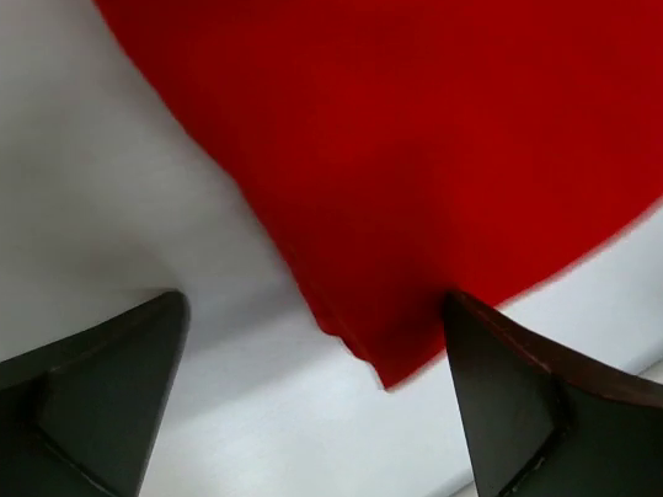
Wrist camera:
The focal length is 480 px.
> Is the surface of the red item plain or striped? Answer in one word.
Plain
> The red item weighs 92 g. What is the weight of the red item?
92 g
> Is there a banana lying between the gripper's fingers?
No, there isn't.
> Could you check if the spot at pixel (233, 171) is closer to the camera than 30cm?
Yep
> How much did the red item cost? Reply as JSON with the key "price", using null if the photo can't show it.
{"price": null}
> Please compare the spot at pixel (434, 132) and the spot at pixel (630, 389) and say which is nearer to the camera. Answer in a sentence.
Comparing how far the spot at pixel (434, 132) and the spot at pixel (630, 389) are from the camera, the nearer is the spot at pixel (630, 389).
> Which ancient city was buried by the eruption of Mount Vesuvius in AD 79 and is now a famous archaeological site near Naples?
The city was Pompeii.
